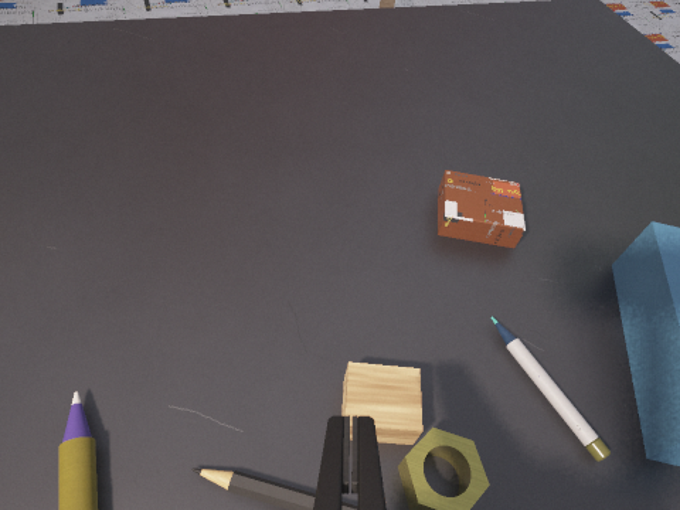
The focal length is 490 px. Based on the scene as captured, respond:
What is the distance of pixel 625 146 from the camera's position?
1.522 feet

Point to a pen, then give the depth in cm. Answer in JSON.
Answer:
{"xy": [554, 394], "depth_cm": 28.7}

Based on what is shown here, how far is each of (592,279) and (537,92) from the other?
9.54 inches

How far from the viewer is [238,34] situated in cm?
50.9

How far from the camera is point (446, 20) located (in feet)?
1.903

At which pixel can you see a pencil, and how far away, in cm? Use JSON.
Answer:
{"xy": [264, 489], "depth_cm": 24.1}

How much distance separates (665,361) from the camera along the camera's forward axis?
280 mm

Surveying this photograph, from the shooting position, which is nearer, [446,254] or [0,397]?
[0,397]

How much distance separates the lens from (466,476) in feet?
0.819

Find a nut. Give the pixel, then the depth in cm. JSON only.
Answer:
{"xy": [456, 458], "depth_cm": 25.7}

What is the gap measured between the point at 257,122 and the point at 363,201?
12.5cm

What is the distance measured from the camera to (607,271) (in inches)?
14.29

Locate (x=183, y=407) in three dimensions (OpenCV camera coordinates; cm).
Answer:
(-8.6, 8.4, 27.1)

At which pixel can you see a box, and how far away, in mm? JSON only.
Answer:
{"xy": [480, 208], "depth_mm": 357}

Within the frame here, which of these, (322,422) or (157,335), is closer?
(322,422)

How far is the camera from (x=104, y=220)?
13.56 inches

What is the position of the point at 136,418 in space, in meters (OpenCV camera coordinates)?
(-0.109, 0.088, 0.265)

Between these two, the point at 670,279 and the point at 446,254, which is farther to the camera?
the point at 446,254

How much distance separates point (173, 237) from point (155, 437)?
13.6cm

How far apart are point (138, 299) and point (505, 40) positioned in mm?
499

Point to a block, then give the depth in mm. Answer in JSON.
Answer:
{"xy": [384, 400], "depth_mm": 260}

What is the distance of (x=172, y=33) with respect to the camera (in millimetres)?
497
